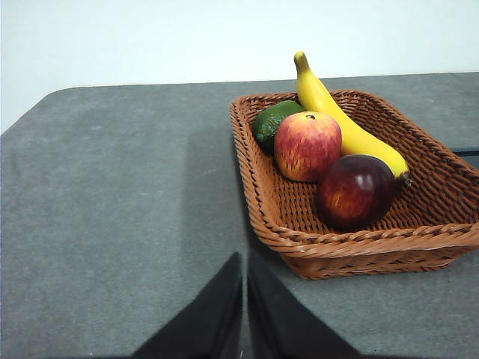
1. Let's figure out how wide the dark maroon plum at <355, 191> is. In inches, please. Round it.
2 in
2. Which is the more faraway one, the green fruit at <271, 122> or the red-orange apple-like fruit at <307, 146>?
the green fruit
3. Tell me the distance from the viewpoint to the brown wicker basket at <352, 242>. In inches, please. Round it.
8 in
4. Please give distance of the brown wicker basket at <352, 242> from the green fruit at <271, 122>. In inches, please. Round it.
8 in
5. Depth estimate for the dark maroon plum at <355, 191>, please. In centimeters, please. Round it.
27 cm
